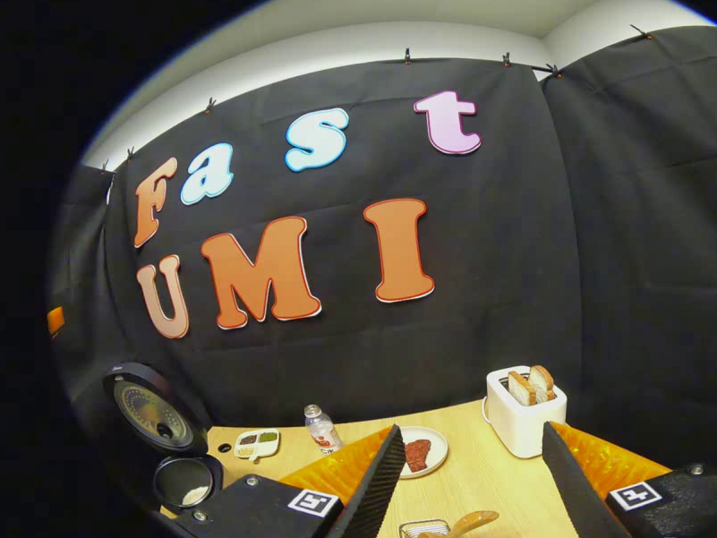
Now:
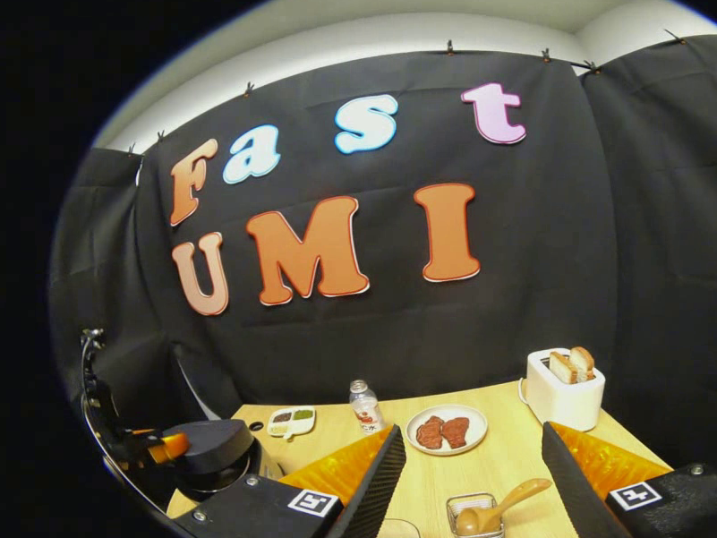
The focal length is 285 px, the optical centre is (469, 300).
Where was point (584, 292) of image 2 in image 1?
[546, 305]
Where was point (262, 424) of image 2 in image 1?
[230, 446]
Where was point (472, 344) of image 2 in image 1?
[430, 364]
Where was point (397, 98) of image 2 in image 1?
[349, 111]
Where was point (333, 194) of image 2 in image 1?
[283, 214]
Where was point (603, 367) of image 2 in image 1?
[566, 385]
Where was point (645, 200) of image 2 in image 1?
[607, 206]
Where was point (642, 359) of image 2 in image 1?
[611, 371]
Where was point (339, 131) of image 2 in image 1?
[290, 147]
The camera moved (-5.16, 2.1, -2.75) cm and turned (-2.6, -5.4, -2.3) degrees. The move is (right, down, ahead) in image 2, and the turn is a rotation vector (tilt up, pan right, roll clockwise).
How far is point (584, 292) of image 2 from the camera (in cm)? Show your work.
In image 1: (546, 305)
Lens distortion: too large to triangulate
Depth by eye ≈ 85.4 cm
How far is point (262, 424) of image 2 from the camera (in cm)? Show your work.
In image 1: (230, 446)
Lens distortion: too large to triangulate
Depth by eye ≈ 62.5 cm
